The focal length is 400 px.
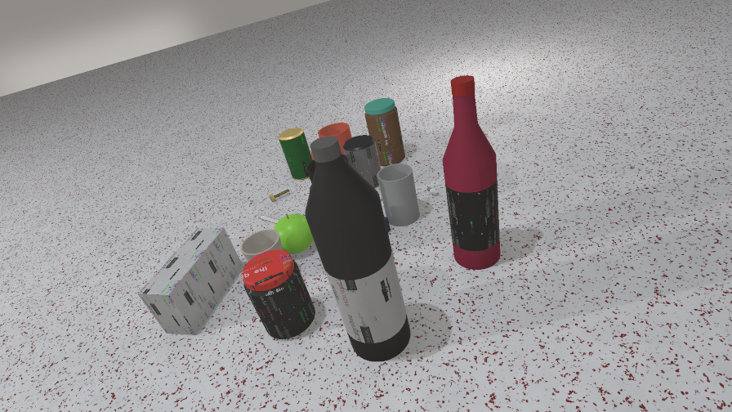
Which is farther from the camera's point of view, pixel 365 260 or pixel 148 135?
pixel 148 135

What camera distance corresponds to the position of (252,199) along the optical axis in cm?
102.4

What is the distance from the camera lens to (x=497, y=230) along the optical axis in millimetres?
630

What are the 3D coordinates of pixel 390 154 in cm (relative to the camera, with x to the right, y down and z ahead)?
(6.1, -12.6, 99.1)

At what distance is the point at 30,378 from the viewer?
66.3cm

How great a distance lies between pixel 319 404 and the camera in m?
0.52

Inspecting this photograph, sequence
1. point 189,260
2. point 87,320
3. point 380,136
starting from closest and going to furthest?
point 189,260 < point 87,320 < point 380,136

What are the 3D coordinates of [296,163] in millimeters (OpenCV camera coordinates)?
(-176, -109, 1025)

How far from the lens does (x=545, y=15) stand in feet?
6.46

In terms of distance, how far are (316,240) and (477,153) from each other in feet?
0.83

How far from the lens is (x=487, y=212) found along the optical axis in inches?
23.37

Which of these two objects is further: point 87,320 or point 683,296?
point 87,320

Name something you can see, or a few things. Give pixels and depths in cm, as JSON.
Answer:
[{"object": "can", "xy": [296, 152], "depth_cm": 100.9}, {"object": "bottle", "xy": [471, 183], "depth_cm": 56.5}, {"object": "jar", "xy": [278, 293], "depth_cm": 56.4}]

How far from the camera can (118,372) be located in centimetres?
63.4

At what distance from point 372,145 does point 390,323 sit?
1.539 feet

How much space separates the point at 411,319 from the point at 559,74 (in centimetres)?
105.9

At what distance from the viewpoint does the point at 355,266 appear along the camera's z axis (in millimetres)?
456

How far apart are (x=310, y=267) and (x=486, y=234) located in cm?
32.4
